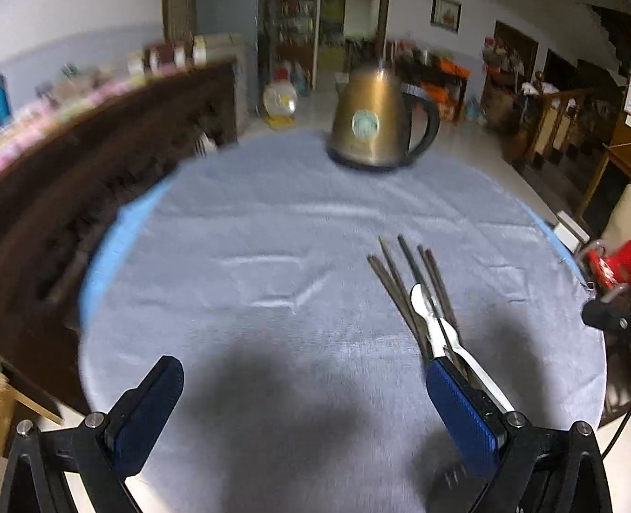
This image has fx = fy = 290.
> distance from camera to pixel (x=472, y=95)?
It's about 3682 mm away.
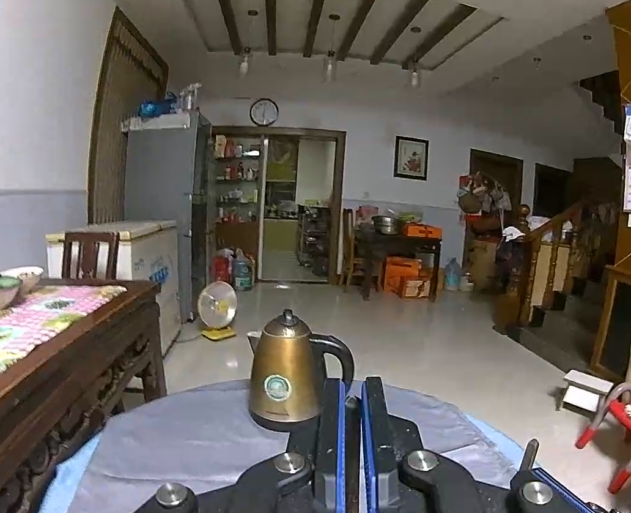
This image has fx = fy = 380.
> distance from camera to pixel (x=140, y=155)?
It's about 2841 mm away.
